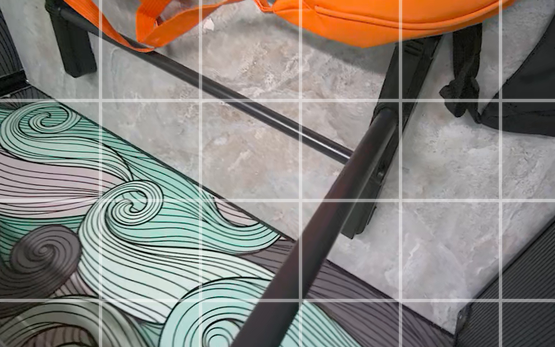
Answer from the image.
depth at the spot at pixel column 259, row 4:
323 millimeters
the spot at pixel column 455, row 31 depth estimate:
286 millimeters
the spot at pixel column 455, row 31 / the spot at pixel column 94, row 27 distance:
547 millimeters
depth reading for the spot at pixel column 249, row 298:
581 millimeters
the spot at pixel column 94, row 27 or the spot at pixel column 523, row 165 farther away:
the spot at pixel column 94, row 27
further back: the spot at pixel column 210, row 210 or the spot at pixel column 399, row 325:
the spot at pixel column 210, row 210
